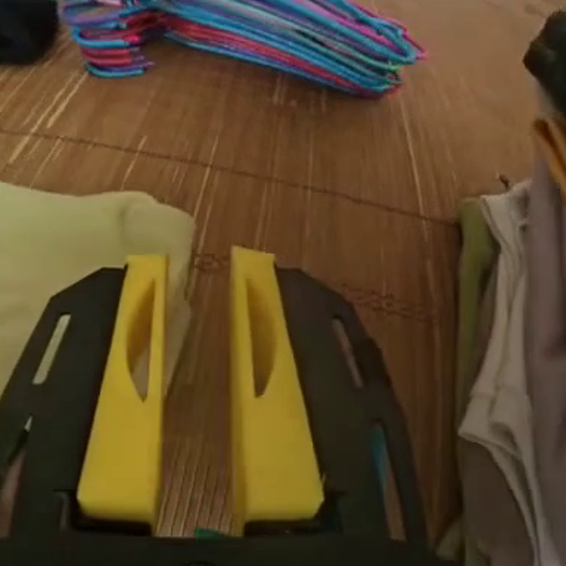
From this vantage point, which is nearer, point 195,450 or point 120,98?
point 195,450

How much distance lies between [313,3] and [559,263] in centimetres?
31.8

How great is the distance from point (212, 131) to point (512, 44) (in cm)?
68.5

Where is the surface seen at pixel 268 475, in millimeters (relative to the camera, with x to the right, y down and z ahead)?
(-1, 33, 67)

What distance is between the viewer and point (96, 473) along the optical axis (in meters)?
0.060

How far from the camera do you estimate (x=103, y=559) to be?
0.045 m

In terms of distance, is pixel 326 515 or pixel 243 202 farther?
pixel 243 202

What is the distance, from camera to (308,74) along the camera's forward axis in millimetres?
442

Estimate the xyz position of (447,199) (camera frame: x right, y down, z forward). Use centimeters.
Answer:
(17.0, -8.2, 40.7)

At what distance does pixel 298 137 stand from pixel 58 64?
30.8 centimetres

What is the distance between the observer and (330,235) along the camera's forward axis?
353 mm

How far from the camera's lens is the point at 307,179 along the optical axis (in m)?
0.381

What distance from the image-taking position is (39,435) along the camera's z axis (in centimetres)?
6.2

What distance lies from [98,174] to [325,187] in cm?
20.9

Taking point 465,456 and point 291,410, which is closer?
point 291,410

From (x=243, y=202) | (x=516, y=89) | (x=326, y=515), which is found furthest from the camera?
(x=516, y=89)

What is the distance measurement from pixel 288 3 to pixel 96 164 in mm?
238

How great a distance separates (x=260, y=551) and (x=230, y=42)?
19.76 inches

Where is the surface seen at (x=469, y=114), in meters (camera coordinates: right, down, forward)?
(0.257, -0.217, 0.504)

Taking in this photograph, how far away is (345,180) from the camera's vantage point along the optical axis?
1.278 feet

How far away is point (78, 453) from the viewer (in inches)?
2.43

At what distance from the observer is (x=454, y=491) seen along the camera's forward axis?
0.267 m

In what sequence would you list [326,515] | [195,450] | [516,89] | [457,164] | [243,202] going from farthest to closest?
[516,89] > [457,164] > [243,202] > [195,450] > [326,515]
